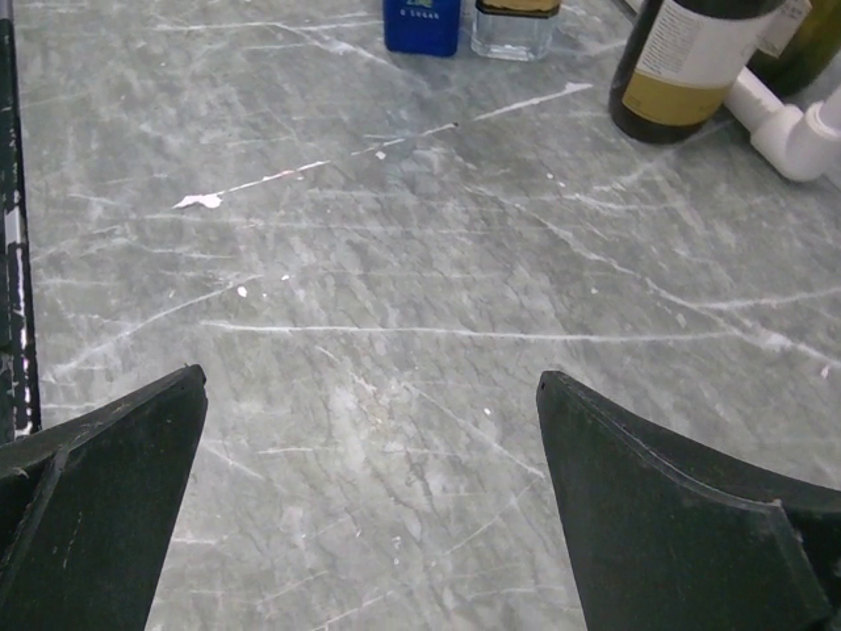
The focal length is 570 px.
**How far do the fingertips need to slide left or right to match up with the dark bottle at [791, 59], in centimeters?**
right 28.6 centimeters

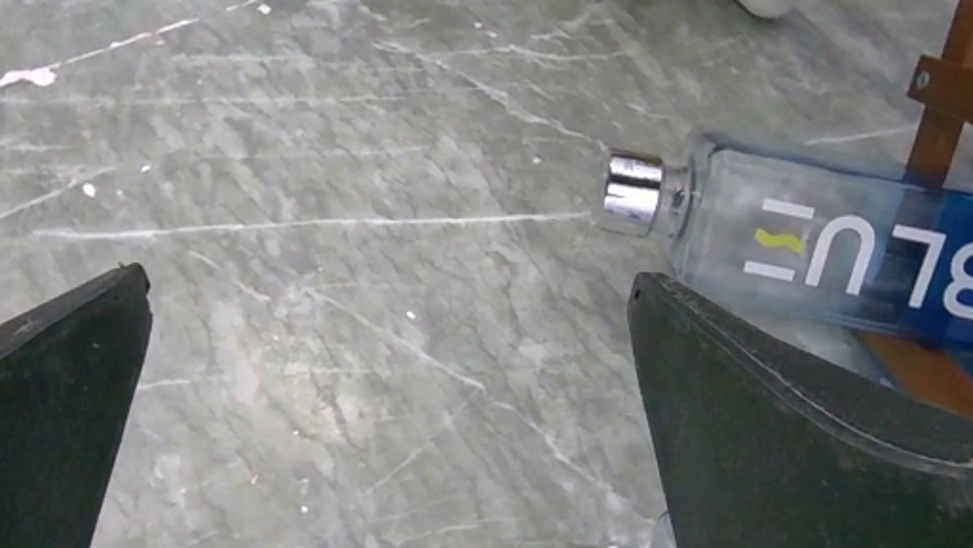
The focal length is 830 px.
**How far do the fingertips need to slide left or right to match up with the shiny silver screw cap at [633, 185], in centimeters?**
right 9.1 centimeters

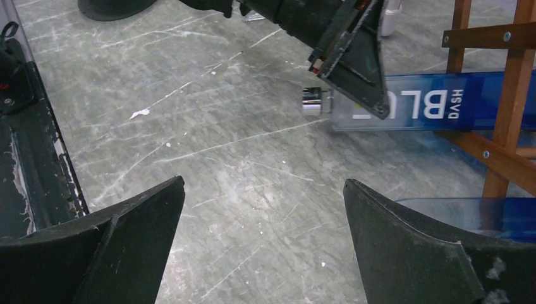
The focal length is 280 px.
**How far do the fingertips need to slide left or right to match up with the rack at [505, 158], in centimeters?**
right 20.8 centimeters

